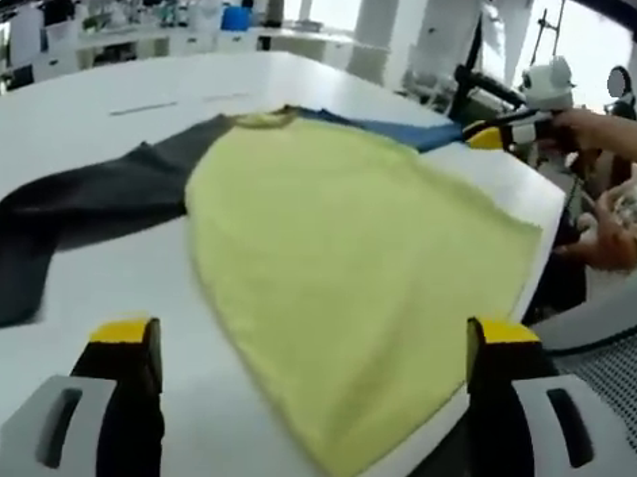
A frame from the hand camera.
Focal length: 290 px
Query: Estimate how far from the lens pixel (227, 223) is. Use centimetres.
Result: Depth: 22.9 centimetres.
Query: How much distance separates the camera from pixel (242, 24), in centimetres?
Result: 190.0 centimetres from the camera.
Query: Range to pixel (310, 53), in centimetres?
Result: The camera is 263.8 centimetres from pixel (310, 53).
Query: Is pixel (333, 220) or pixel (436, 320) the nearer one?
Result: Pixel (436, 320) is closer to the camera.
